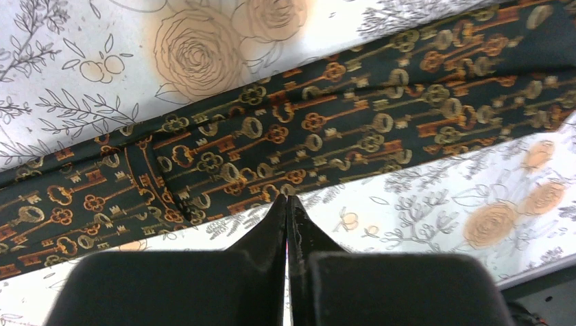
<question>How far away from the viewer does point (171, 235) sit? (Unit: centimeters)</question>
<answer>About 17.6 centimeters from the camera.</answer>
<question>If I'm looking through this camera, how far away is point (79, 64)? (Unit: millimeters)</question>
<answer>Roughly 132 millimeters.</answer>
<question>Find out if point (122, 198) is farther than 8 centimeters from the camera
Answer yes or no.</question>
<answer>yes</answer>
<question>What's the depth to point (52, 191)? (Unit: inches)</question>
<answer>5.7 inches or so.</answer>
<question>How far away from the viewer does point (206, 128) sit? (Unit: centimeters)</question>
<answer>14.8 centimeters or so.</answer>
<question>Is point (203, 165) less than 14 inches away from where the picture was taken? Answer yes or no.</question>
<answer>yes</answer>
